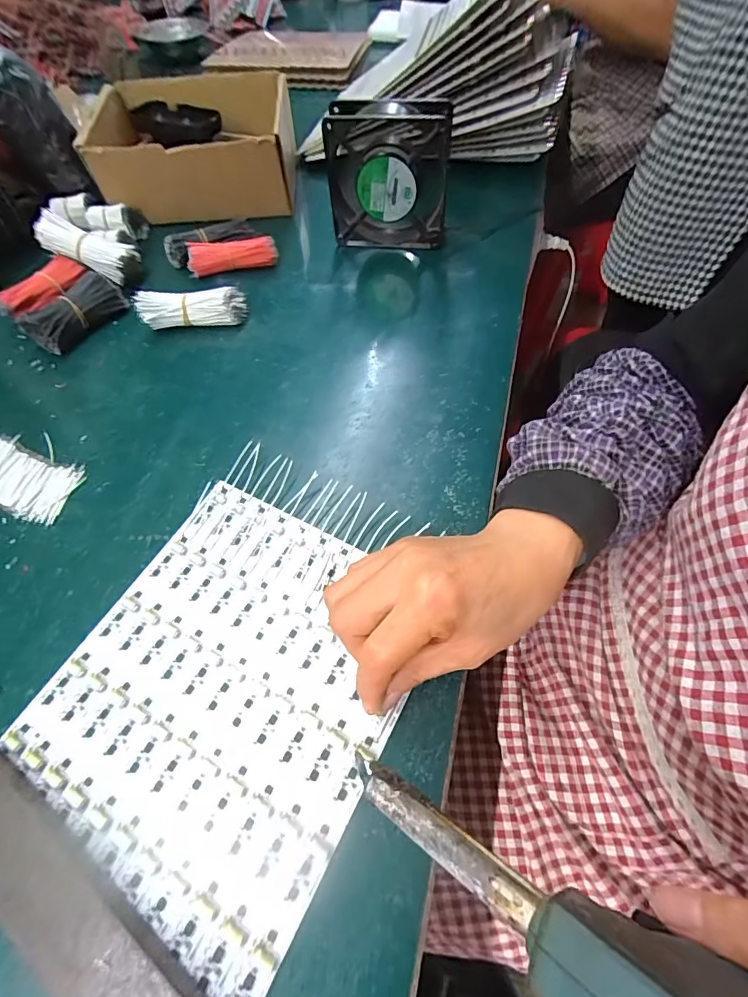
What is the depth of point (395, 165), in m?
0.443
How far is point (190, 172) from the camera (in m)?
0.517
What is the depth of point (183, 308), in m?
0.429
